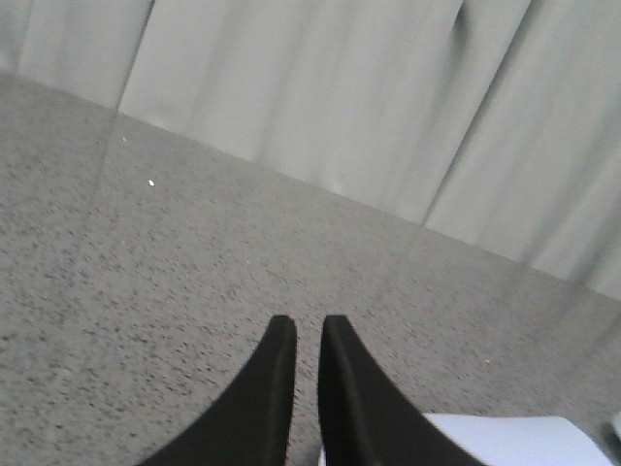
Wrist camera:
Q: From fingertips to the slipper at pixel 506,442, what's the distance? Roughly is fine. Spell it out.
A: fifteen centimetres
